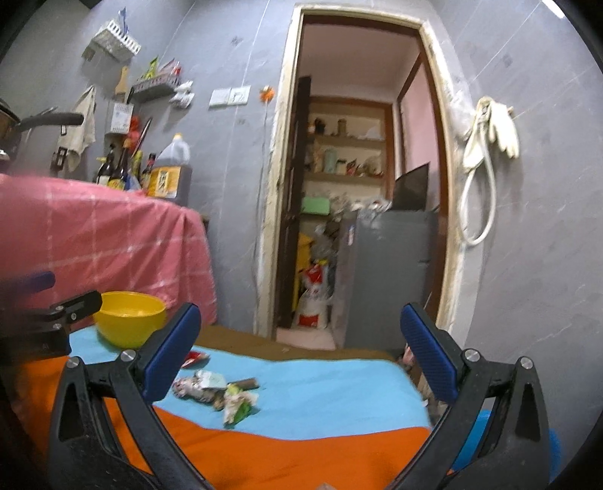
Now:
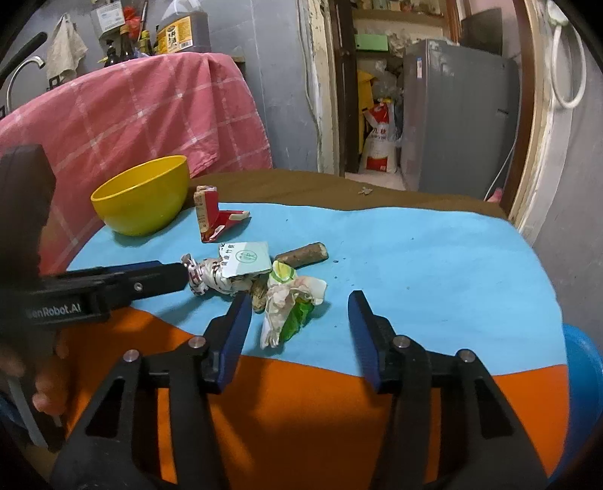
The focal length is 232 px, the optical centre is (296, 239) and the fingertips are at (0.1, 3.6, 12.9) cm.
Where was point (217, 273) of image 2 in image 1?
[195, 385]
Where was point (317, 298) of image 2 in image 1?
[253, 402]
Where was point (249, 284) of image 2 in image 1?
[212, 395]
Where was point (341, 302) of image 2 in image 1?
[267, 408]
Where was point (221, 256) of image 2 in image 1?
[197, 376]
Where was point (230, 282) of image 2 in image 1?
[202, 391]
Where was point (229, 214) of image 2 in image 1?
[196, 353]
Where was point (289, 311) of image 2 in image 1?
[239, 406]
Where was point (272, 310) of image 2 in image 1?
[229, 404]
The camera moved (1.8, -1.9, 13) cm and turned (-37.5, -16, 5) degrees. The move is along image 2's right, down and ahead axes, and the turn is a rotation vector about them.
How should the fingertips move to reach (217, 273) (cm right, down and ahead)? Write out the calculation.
In image 1: (195, 385)
Lens distortion: too large to triangulate
Estimated depth ~ 14.8 cm
Right of the camera ~ -5.3 cm
Down from the camera ~ 2.2 cm
Offset = (right, down, depth) - fingertips = (-5.3, 2.2, 14.8) - (0.1, 3.6, 12.9) = (-5.4, -1.4, 1.9) cm
Would the fingertips close on that exact spot? no
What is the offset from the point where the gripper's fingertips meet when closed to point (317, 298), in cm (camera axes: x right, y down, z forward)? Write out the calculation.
In image 1: (253, 402)
Lens distortion: too large to triangulate
Estimated depth ~ 12.9 cm
Right of the camera = (x - centre x) * depth / focal length = (317 - 296) * 12.9 / 232 = 1.2 cm
Down from the camera = (y - centre y) * depth / focal length = (298 - 239) * 12.9 / 232 = 3.3 cm
Offset = (right, down, depth) - fingertips = (1.2, 3.3, 12.9) - (0.1, 3.6, 12.9) = (1.1, -0.3, 0.0) cm
Would the fingertips close on that exact spot? yes
